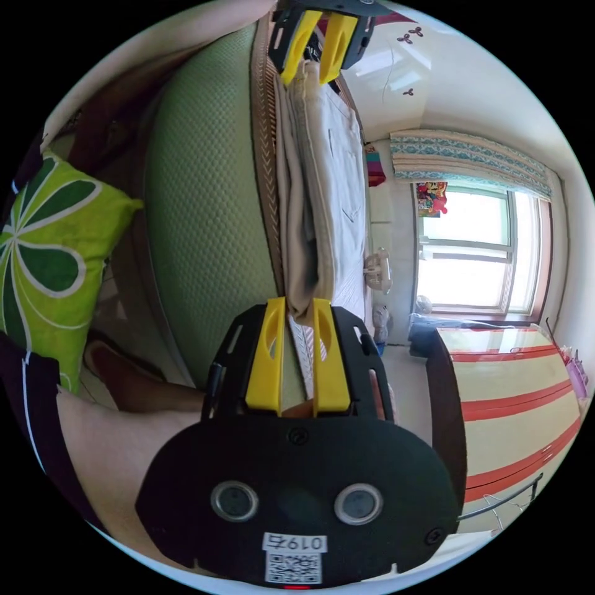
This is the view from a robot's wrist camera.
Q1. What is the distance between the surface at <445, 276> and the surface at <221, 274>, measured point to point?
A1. 309.5 cm

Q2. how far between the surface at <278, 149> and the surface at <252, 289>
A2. 23.6 cm

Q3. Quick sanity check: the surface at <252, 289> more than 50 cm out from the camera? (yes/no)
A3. no

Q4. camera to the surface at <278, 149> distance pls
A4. 21.8 cm

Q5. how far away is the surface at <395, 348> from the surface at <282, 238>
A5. 293.3 cm

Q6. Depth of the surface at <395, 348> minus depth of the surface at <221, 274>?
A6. 236.2 cm

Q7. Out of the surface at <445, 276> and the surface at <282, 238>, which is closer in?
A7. the surface at <282, 238>

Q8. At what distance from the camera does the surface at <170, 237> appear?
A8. 18.4 cm

